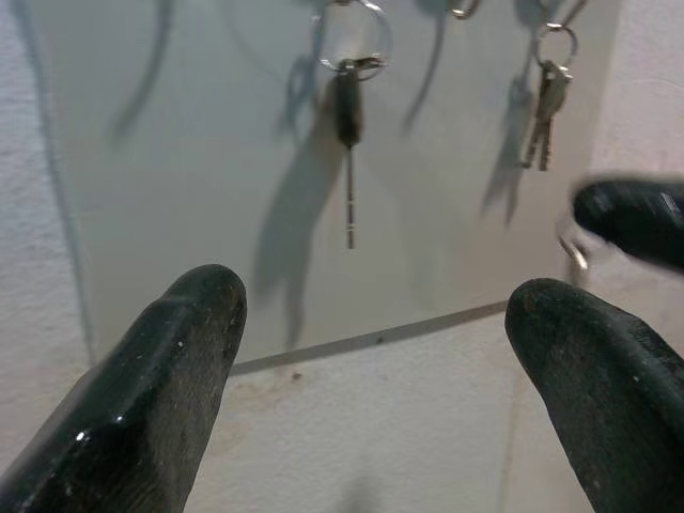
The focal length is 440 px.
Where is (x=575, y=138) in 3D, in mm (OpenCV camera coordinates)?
(141, -72, 266)

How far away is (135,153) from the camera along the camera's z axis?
0.164m

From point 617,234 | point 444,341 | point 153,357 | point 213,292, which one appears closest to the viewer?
point 153,357

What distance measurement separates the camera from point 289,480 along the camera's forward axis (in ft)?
0.838

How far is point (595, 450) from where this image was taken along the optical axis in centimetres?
7.2

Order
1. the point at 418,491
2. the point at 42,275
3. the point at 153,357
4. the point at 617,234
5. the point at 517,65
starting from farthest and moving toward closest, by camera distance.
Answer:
the point at 418,491
the point at 517,65
the point at 42,275
the point at 617,234
the point at 153,357

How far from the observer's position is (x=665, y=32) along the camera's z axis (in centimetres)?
28.0

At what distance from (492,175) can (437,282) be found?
0.222 feet

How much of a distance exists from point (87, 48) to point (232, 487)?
221 mm

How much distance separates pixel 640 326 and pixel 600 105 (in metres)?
0.247

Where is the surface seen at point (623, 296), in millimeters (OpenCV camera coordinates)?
(228, 34, 356)

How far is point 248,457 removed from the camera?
0.780ft

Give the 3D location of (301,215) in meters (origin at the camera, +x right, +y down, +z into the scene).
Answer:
(-0.020, -0.019, 0.201)

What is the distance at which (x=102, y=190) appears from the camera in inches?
6.48

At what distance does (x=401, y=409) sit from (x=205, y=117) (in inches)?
8.19

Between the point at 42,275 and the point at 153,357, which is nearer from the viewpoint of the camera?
the point at 153,357

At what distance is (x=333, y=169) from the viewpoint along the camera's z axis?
0.200m

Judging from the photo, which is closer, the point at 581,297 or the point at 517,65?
the point at 581,297

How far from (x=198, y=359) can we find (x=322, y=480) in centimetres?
22.8

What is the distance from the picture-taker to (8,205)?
0.156m

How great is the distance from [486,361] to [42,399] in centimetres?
25.5

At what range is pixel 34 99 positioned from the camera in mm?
149

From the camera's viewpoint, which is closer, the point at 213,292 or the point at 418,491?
the point at 213,292
